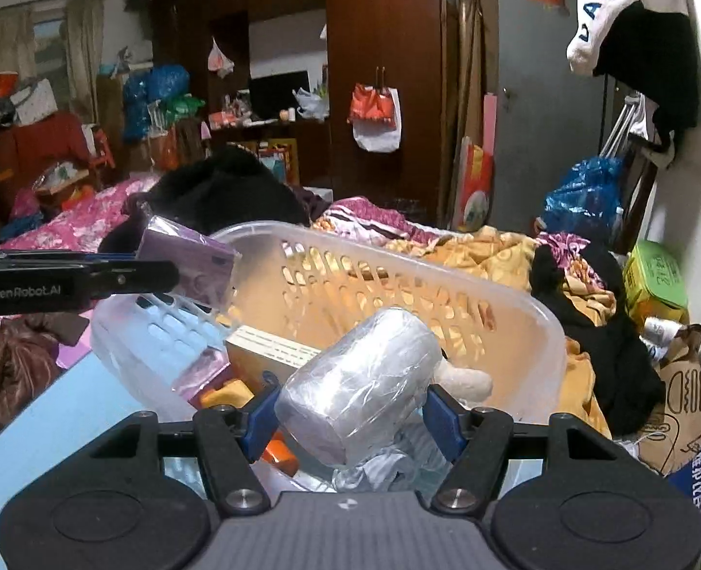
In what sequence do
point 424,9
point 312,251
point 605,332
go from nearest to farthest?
point 312,251
point 605,332
point 424,9

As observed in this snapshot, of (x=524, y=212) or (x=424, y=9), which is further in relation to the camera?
(x=524, y=212)

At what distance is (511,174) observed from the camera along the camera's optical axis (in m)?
2.25

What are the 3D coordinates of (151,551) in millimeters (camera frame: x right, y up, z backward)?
(-29, -38, -36)

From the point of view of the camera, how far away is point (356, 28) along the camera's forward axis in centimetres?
193.7

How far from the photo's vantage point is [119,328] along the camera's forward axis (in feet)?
0.70

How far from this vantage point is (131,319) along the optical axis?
230 mm

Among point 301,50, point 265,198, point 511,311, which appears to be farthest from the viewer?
point 301,50

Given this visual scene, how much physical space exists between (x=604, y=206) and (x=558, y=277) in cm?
51.9

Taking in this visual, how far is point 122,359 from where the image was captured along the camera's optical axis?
17.2cm

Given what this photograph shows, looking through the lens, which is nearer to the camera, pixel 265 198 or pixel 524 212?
pixel 265 198

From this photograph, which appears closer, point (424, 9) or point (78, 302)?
point (78, 302)

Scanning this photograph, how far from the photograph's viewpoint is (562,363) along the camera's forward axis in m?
0.17

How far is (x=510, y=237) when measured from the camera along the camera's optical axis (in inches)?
42.37

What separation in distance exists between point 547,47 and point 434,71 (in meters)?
0.82

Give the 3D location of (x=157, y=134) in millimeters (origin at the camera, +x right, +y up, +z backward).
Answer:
(-1598, 1268, -2533)

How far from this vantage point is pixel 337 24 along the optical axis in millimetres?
1963

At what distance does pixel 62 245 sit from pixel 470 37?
263.6cm

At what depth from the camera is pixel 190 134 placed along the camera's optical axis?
105.22 inches

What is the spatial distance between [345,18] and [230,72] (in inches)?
50.25

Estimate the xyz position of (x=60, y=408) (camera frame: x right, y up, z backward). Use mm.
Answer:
(-312, -125, -279)

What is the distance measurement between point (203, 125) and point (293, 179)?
3.341 feet

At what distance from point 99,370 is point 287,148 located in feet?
8.15
